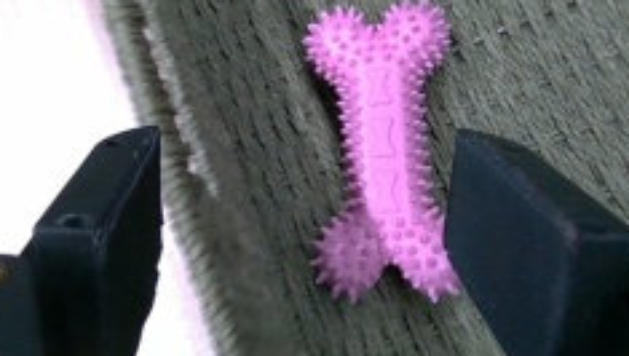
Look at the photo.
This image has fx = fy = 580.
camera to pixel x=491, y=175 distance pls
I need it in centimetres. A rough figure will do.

9 cm

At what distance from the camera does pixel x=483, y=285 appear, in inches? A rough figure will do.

4 in

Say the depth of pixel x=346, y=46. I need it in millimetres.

235 mm

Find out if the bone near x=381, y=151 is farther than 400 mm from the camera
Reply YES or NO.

NO

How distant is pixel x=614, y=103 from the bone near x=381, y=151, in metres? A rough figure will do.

0.10 m

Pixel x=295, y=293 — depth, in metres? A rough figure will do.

0.25 m

